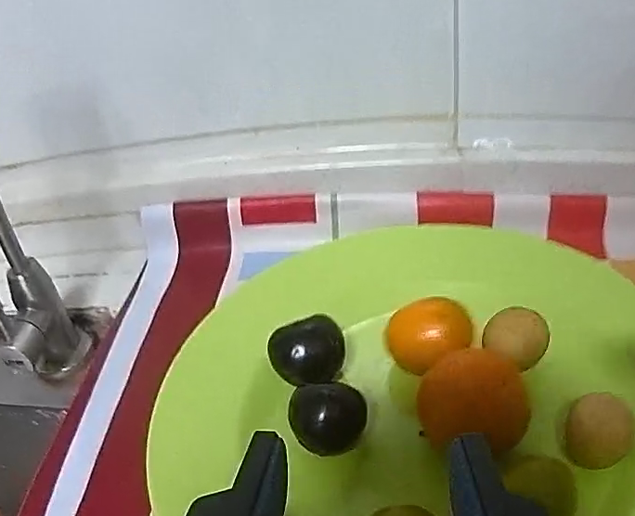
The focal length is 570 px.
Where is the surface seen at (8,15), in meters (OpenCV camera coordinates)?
(-0.178, -0.140, 0.271)

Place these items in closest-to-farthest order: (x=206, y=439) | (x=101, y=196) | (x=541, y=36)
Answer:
1. (x=206, y=439)
2. (x=541, y=36)
3. (x=101, y=196)

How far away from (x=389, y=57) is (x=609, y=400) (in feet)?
0.640

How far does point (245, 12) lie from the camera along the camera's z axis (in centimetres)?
26.9

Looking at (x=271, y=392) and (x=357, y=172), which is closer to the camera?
(x=271, y=392)

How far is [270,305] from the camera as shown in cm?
25.3

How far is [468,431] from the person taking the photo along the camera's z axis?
17.2 centimetres

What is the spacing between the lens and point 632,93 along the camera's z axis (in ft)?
0.890

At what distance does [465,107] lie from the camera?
290mm

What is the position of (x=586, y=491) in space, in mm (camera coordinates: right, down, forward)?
(92, 80, 170)

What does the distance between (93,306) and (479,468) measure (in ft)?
0.848

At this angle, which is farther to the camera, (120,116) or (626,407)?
(120,116)

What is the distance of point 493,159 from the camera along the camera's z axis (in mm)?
292

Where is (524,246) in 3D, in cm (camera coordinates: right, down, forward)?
(9.9, -0.7, 26.2)

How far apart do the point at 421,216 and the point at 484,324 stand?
78mm

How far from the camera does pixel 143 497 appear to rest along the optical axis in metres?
0.198

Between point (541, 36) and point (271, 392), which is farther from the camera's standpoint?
point (541, 36)

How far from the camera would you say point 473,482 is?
0.310ft

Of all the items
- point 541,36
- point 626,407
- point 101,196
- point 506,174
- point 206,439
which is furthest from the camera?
point 101,196

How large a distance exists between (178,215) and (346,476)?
0.183 metres

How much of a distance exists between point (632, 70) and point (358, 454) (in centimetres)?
24.2

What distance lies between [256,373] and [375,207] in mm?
120

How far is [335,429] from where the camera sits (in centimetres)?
19.0
